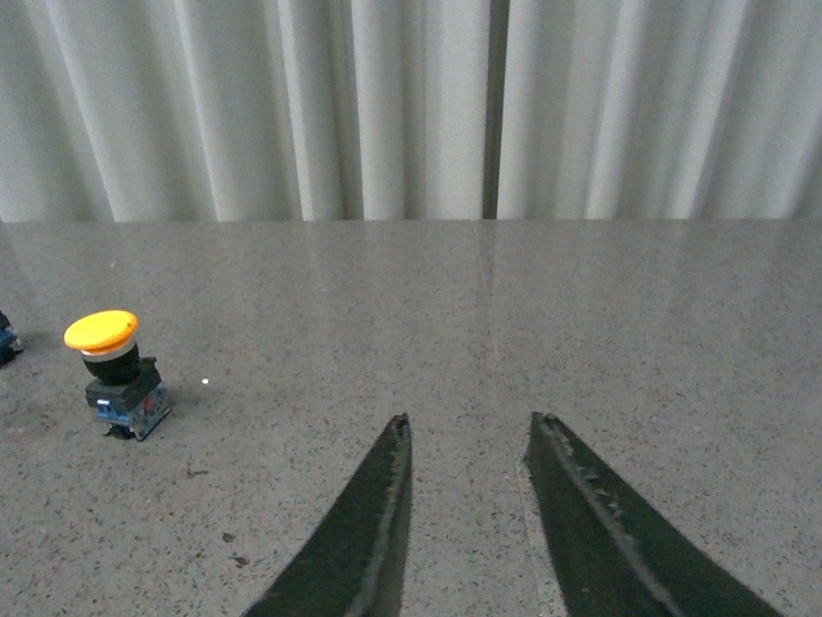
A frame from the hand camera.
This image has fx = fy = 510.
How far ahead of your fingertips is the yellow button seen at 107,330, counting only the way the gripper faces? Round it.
Roughly 17cm.
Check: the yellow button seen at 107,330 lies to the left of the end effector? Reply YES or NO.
YES
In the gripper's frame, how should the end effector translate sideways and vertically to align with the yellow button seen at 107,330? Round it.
18cm left, then 9cm down.
